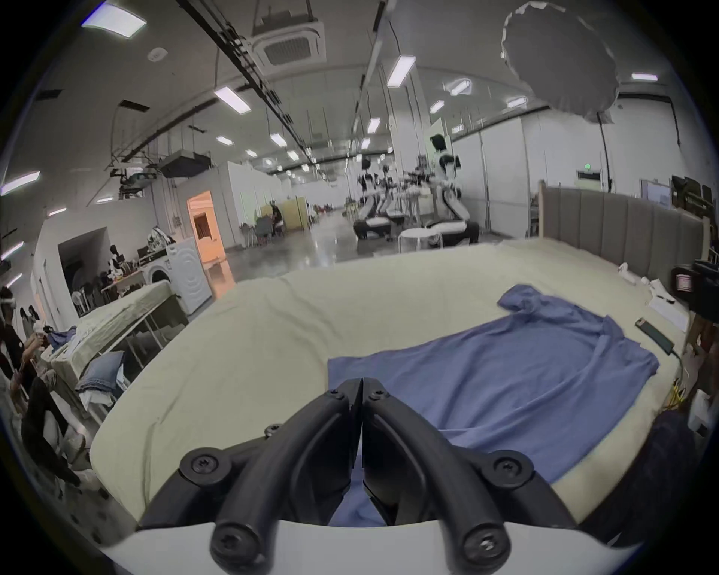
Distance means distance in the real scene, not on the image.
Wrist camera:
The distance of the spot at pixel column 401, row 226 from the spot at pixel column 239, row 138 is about 7.3 m.
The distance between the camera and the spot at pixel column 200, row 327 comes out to 0.7 m.
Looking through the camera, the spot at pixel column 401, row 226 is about 4.9 m away.
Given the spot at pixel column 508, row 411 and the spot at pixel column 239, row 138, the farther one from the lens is the spot at pixel column 239, row 138.
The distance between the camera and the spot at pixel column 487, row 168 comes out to 2.7 m.
